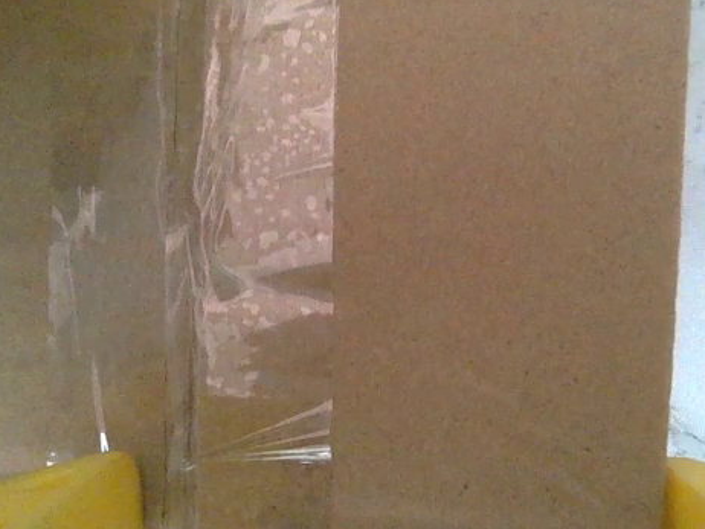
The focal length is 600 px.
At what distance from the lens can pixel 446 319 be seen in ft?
0.273

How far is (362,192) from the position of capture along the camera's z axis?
85 mm

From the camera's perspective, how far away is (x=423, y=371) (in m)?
0.084

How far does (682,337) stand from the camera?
228 millimetres

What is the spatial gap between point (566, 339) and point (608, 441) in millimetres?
15

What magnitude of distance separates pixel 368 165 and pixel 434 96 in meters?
0.013

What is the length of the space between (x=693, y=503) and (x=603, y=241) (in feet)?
0.118

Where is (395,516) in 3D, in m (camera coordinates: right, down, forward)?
(0.006, 0.036, 0.085)

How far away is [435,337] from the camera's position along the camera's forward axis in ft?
0.274

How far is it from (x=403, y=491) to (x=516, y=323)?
0.029m

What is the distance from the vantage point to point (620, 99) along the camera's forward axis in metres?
0.077

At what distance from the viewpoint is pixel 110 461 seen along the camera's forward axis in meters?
0.089

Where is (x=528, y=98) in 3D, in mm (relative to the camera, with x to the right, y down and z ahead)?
(24, -23, 80)

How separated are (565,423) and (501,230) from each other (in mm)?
28

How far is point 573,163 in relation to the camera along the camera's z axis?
0.079 metres

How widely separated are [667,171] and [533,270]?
0.86 inches

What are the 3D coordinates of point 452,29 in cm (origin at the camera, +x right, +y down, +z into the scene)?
(1.4, -3.2, 8.1)

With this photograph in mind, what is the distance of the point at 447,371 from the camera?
83 mm
